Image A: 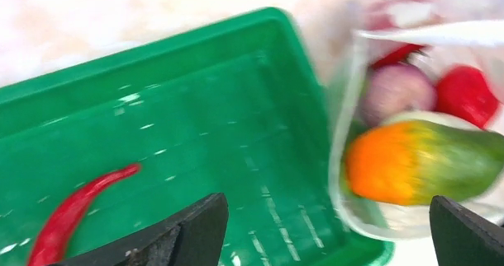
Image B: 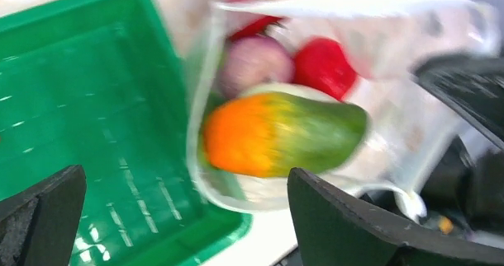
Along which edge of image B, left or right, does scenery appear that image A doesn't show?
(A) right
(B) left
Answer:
A
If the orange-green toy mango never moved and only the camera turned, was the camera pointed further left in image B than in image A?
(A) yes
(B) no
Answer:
B
